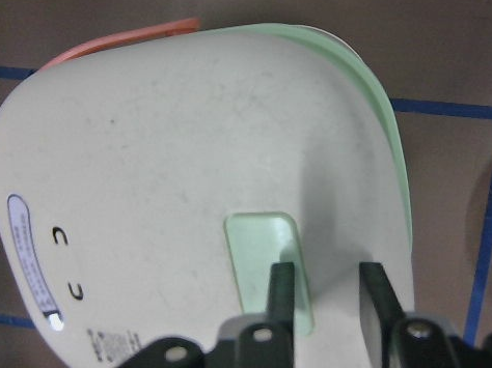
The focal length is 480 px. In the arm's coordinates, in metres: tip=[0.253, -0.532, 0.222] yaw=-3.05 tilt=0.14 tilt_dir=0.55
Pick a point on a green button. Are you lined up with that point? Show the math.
Green button: pixel (256, 254)
Where the gripper would land: (329, 276)
Gap right in the picture ≈ -0.027 m
Gap up in the picture ≈ 0.005 m
Picture right, in the arm's axes = (cos(yaw), sin(yaw)) = (cos(-3.05), sin(-3.05)) = (-0.996, -0.091)
Picture up, in the arm's axes = (-sin(yaw), cos(yaw)) = (0.091, -0.996)
Move = gap right × picture right + gap up × picture up = -0.027 × (-0.996, -0.091) + 0.005 × (0.091, -0.996) = (0.027, -0.003) m
New position = tip + move = (0.253, -0.532) + (0.027, -0.003) = (0.280, -0.535) m
Distance to move = √(0.027² + (-0.003)²) = 0.027 m
Lined up (within 0.02 m)? 0.027 ≥ 0.02, so no
